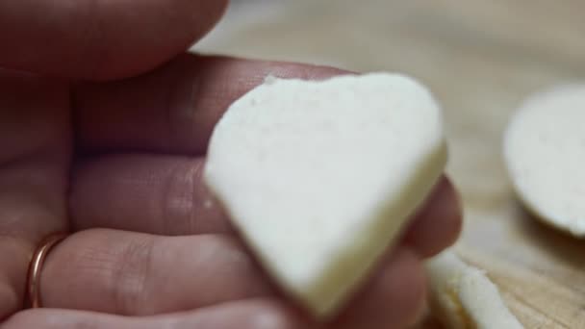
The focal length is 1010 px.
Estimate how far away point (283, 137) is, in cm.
19.8
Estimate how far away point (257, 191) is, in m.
0.19
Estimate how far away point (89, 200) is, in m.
0.25
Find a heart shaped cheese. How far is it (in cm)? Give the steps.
Location: (325, 175)
Endpoints: (252, 248), (416, 83)
Size in the image = √((416 - 252)² + (248 - 83)²) = 233 px
Physical size ≈ 4.4 cm
Distance from the camera = focal length × physical size / size in the image = 1010 × 4.4 / 233 = 19.1 cm
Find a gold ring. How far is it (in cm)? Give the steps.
Location: (38, 266)
Endpoints: (28, 305), (52, 234)
Size in the image = √((52 - 28)² + (305 - 234)²) = 75 px
Physical size ≈ 1.7 cm
Distance from the camera = focal length × physical size / size in the image = 1010 × 1.7 / 75 = 22.9 cm
